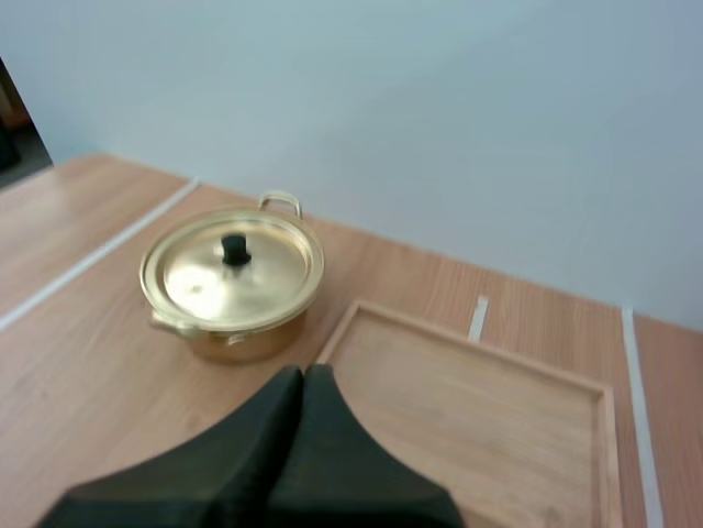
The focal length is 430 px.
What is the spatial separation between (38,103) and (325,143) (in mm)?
512

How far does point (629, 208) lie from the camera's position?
434 mm

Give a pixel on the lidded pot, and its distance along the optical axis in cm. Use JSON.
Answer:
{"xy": [238, 334], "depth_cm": 35.5}

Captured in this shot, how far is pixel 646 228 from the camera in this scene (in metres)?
0.44

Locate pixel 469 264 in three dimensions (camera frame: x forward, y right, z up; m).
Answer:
(0.550, 0.147, 0.004)

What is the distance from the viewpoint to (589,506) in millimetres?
327

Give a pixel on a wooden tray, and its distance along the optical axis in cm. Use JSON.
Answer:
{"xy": [472, 406], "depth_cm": 38.6}

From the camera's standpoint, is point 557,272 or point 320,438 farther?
point 557,272

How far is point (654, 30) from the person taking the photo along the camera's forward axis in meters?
0.34

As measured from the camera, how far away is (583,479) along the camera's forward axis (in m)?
0.34

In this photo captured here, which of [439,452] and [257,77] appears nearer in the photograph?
[439,452]

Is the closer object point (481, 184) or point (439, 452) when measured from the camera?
point (439, 452)

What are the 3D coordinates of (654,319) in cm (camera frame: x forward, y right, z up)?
(49.6, 35.1, -6.1)

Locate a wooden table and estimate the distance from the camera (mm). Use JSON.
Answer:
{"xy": [65, 364], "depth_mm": 397}

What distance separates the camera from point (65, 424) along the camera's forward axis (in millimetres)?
354

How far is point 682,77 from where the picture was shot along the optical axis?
35.5 centimetres

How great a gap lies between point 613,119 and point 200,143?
1.670ft

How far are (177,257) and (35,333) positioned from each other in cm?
16.3

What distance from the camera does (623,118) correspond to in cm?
38.9

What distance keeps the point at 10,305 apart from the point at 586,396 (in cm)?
58.8
